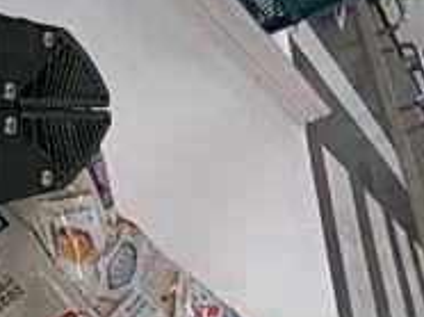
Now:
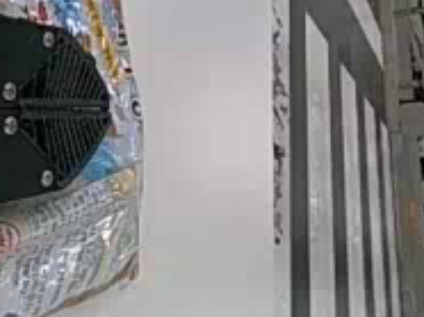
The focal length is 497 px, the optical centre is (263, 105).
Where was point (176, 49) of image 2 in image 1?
[251, 249]
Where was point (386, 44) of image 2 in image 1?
[403, 161]
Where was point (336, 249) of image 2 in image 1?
out of view
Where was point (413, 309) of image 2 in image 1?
out of view
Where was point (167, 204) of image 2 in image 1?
out of view
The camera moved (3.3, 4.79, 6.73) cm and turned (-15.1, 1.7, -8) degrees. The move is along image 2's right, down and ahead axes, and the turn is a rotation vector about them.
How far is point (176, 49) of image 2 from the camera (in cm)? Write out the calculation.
Match in image 1: (251, 249)
Lens distortion: small
Corrected for the turn = (251, 249) rotated by (15.1, -1.7, 8) degrees = (227, 111)
Shift in y = 111 - 49 = 62 px
Pixels from centre = 111 - 105 = 6 px
Depth = (focal length · move down - pixels from centre · move ahead) / shift = (497 · 4.79 - 6 · 6.73) / 62 = (2380.63 - 40.38) / 62 = 2340.25 / 62 = 37.7 cm
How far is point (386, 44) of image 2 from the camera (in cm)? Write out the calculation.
Match in image 1: (403, 161)
Lens distortion: small
Corrected for the turn = (403, 161) rotated by (15.1, -1.7, 8) degrees = (387, 48)
Shift in y = 48 - 44 = 4 px, too small to triangulate
Estimated depth ≈ 670.7 cm
